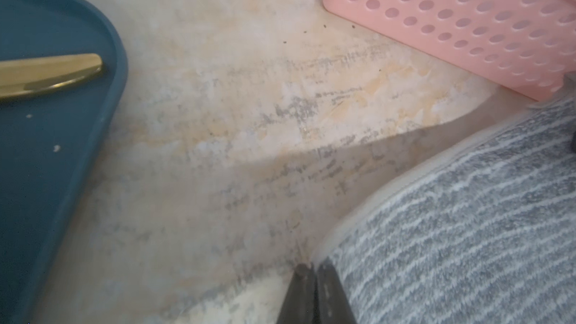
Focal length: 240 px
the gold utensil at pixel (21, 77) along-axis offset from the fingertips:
1.6 in
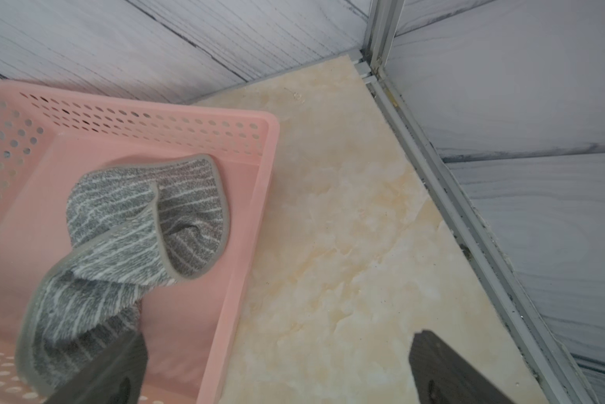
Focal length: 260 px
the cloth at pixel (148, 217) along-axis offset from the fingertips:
6.4 in
